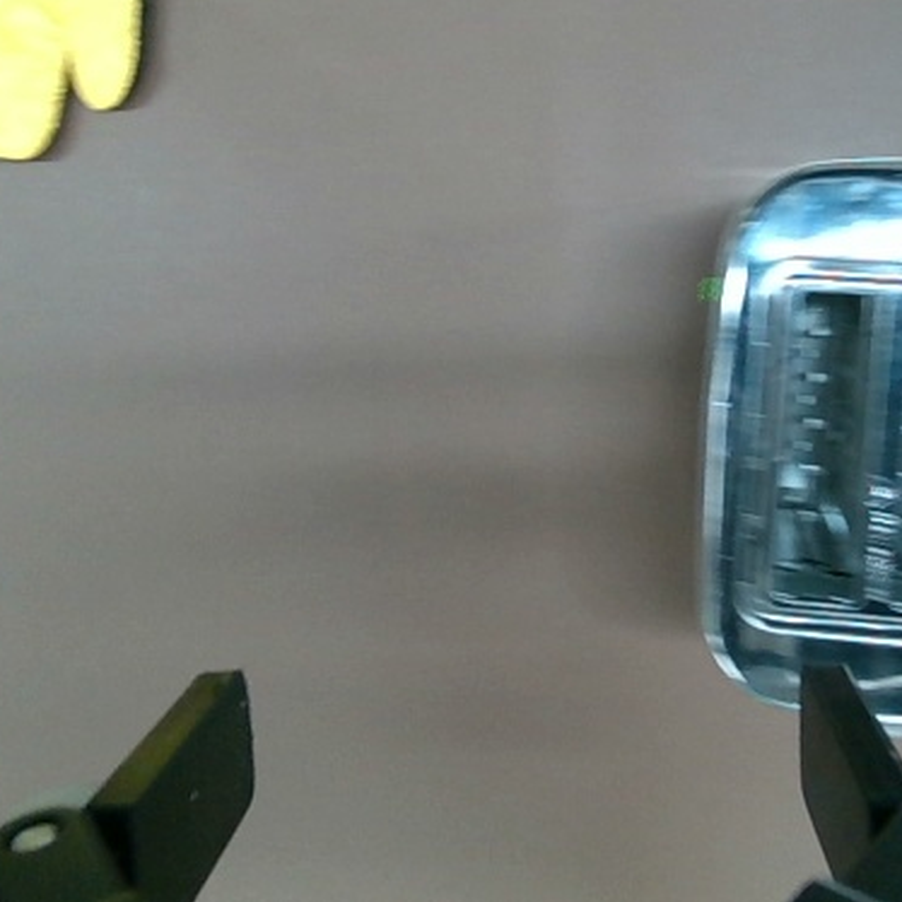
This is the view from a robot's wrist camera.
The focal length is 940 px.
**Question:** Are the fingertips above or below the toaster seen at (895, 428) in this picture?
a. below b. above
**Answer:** a.

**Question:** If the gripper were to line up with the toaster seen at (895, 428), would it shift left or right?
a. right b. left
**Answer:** a.

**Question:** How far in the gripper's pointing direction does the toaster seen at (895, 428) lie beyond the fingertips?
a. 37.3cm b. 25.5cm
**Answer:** b.

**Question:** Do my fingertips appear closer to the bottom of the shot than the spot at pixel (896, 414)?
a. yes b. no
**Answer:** a.

